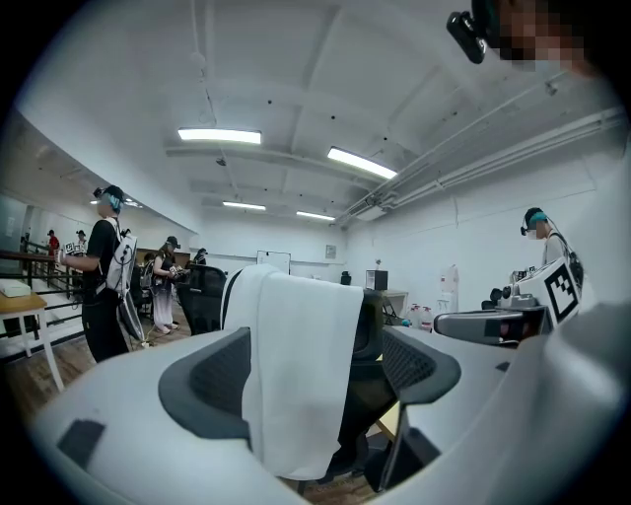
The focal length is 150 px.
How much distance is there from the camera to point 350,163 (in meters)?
2.131

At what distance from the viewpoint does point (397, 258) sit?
3648 mm

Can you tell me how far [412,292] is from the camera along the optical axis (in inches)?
121.27

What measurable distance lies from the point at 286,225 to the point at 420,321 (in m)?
5.116

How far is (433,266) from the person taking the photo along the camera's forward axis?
266.2 centimetres

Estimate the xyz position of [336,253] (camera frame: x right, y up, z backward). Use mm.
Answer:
(803, -29, -5988)

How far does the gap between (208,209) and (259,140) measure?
14.779 ft

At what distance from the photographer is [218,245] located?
15.724 ft

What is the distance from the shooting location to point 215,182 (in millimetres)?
3773

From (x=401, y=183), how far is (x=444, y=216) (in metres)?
1.359

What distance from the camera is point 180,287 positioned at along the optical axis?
0.833 m

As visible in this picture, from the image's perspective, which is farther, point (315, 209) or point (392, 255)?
point (315, 209)

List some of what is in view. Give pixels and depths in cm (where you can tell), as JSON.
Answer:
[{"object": "chair", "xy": [371, 324], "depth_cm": 26.3}, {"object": "garment", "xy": [302, 375]}]

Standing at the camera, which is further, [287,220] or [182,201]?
[287,220]

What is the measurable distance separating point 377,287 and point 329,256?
2855 mm

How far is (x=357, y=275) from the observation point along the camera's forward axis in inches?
208.16

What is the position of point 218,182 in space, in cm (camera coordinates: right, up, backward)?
(-299.0, 213.9, -379.1)
